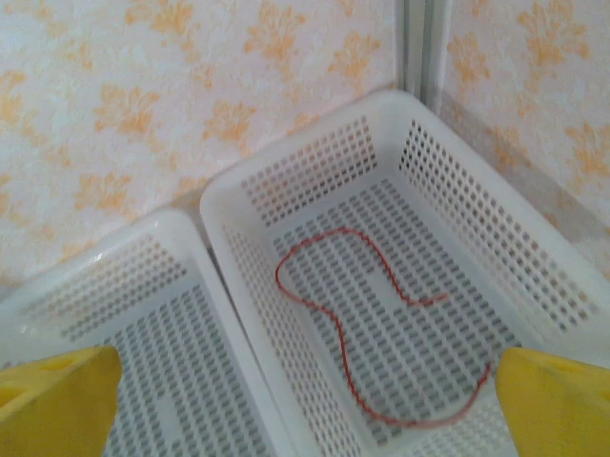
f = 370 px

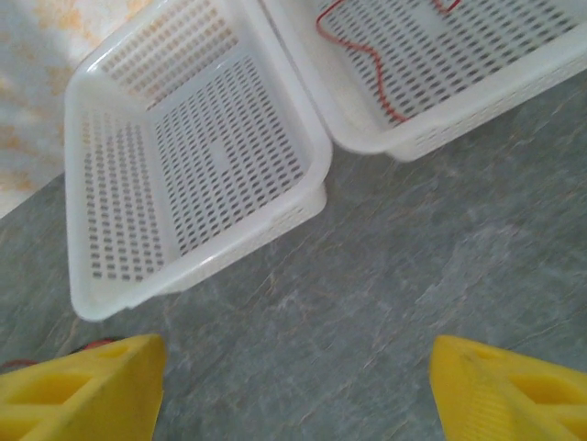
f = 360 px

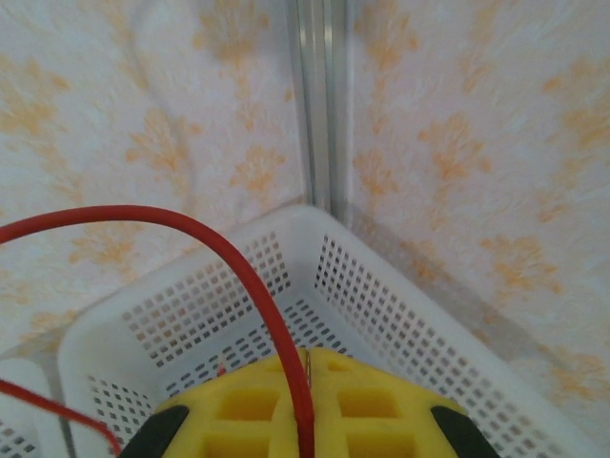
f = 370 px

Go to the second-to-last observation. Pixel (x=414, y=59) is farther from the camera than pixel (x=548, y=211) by 9 cm.
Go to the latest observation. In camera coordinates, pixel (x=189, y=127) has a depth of 29 cm.
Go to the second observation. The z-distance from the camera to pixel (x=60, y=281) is 50 cm.
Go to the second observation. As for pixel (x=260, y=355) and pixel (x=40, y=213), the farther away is pixel (x=40, y=213).
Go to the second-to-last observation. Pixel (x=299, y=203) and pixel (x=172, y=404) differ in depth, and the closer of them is pixel (x=299, y=203).
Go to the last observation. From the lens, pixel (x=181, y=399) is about 7 cm away.
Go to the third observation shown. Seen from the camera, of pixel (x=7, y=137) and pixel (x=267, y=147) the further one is pixel (x=267, y=147).
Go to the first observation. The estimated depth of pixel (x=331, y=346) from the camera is 40 cm.
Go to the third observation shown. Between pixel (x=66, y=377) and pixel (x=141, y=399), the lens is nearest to pixel (x=66, y=377).
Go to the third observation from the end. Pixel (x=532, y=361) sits 8 cm from the camera.
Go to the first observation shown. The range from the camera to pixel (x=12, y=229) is 35 cm.
